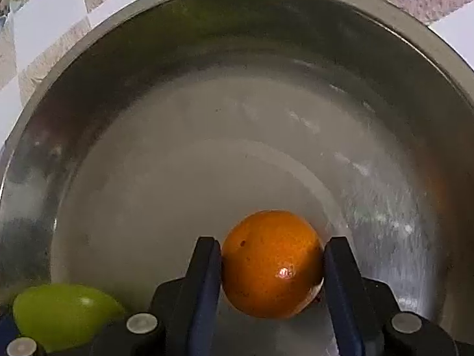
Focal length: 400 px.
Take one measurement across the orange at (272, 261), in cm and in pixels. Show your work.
Real span ≈ 3.5 cm
Edge pixels: (272, 211), (272, 318)
Apparent span = 318 - 211 = 107 px
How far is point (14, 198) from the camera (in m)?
0.170
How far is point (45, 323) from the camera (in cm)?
13.8
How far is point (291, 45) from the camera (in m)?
0.156
